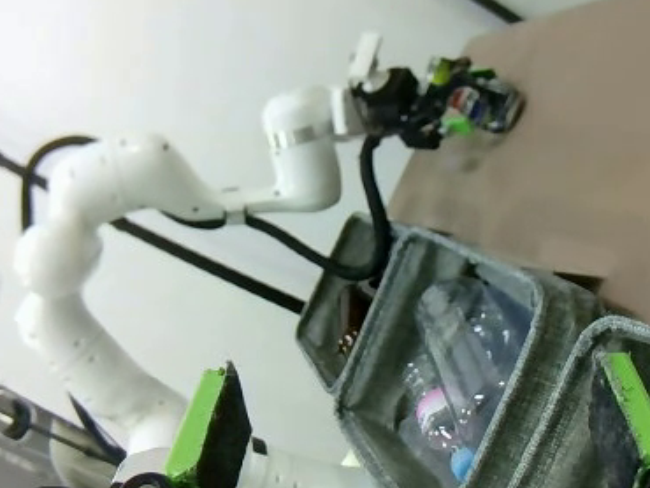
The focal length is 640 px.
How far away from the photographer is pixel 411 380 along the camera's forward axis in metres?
0.683

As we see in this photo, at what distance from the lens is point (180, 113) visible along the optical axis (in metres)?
1.611

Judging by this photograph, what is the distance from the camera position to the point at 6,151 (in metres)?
1.465

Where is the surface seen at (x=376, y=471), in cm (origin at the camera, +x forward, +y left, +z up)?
(54.8, -4.3, -20.4)

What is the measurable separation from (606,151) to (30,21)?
145.2cm

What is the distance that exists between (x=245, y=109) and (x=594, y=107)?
117.2 cm

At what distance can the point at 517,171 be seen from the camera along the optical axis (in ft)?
2.389

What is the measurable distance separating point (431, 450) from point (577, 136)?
359 millimetres

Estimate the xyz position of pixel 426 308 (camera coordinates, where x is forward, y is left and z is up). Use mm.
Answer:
(686, -109, -70)

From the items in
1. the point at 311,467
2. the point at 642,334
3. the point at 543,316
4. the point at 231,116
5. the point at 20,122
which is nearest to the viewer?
the point at 642,334

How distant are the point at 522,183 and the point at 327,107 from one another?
0.309 m

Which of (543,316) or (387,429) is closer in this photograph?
(543,316)

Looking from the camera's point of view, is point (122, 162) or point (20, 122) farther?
point (20, 122)

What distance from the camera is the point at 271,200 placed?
3.013 feet

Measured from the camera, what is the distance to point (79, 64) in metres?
1.520

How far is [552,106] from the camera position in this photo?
0.706 meters

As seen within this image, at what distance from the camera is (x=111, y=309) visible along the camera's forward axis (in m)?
1.595

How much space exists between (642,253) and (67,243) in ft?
2.275

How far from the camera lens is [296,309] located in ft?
4.863

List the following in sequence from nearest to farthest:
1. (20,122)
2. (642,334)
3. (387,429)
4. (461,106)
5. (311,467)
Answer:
(642,334) → (387,429) → (461,106) → (311,467) → (20,122)

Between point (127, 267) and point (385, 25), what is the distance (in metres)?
0.967

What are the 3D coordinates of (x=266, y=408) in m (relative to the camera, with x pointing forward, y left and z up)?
(1.694, 0.164, -0.445)

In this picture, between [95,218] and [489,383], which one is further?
[95,218]
